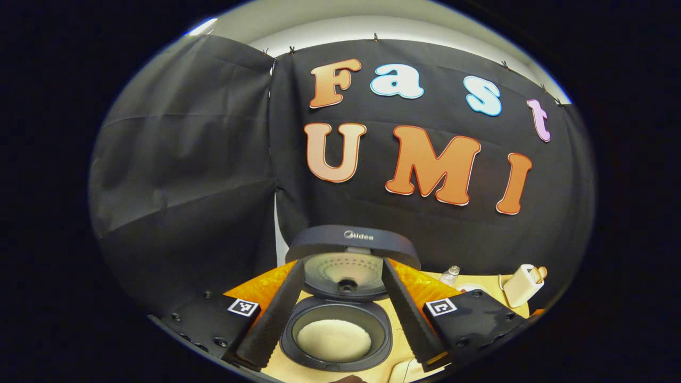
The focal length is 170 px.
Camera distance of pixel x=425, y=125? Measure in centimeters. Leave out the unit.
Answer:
57.2
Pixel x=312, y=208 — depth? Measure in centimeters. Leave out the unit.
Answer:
96.5
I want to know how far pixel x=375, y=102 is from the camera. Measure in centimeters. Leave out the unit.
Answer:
65.4
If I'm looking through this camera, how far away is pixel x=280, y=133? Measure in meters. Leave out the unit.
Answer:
0.926
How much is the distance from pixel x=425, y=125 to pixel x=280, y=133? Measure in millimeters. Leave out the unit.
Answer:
793
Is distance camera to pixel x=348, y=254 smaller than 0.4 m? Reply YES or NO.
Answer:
YES
